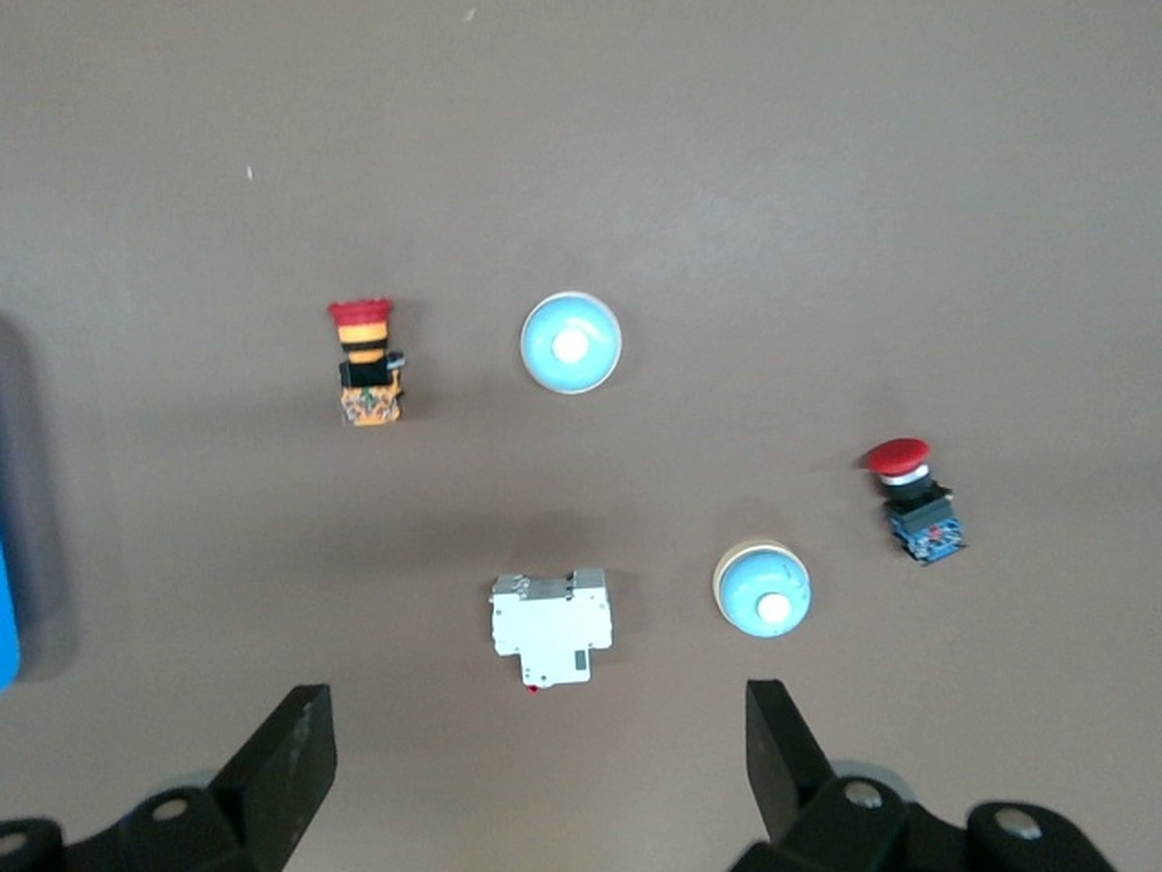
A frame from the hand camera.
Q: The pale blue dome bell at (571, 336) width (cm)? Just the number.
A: 6.2
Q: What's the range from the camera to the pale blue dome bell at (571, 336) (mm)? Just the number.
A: 422
